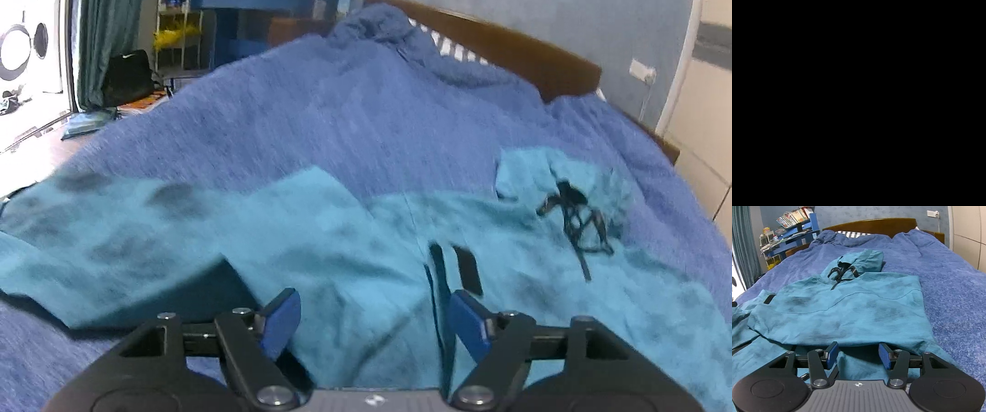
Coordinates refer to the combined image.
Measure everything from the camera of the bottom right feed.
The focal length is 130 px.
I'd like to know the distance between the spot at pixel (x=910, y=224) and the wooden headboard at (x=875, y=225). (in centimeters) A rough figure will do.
About 57 cm.
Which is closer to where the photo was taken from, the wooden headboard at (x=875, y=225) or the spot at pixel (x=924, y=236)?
The spot at pixel (x=924, y=236), I think.
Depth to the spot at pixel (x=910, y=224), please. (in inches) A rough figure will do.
Its depth is about 64 in.
